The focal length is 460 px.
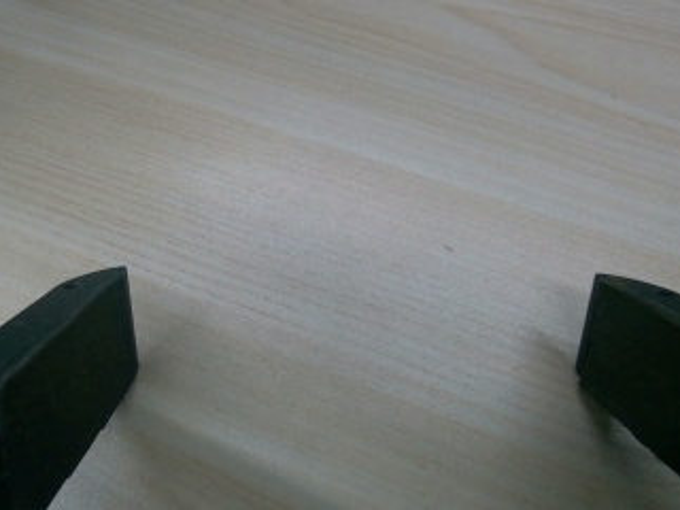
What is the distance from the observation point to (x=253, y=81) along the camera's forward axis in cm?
17.4

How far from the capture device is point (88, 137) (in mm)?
159

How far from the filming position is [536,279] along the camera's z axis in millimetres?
141

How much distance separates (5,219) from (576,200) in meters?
0.185

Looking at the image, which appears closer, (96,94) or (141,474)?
(141,474)

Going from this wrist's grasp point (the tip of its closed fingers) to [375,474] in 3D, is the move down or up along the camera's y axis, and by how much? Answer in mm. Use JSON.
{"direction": "down", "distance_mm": 47}

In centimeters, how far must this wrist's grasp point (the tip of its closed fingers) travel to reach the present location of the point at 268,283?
3.2

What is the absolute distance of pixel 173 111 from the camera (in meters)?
0.165

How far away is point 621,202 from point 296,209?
105mm

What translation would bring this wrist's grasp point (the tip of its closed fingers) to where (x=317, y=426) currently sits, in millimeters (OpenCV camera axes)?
(-8, 37, 5)

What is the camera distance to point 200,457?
11.2cm

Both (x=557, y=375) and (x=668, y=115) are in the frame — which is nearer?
(x=557, y=375)

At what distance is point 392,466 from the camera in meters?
0.114

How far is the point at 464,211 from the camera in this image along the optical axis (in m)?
0.150

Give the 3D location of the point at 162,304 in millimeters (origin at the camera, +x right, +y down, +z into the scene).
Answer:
(-49, 14, 125)

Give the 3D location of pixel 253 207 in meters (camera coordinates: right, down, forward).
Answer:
(-0.028, -0.015, 0.148)

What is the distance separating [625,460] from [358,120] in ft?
0.408

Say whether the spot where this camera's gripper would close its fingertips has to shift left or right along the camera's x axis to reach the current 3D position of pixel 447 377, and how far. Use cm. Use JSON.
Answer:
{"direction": "right", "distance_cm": 2.7}

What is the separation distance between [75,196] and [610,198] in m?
0.175

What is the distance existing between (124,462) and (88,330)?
34mm

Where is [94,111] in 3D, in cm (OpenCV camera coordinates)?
(-9.1, -5.3, 16.4)

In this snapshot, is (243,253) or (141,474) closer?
(141,474)

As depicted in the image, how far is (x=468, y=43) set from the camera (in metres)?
0.188

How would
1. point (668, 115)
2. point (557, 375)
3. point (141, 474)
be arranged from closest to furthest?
1. point (141, 474)
2. point (557, 375)
3. point (668, 115)

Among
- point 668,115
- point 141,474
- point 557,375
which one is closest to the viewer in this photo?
point 141,474

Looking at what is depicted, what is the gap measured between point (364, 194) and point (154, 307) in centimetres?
7.4

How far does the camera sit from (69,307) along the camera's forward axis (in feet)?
0.219
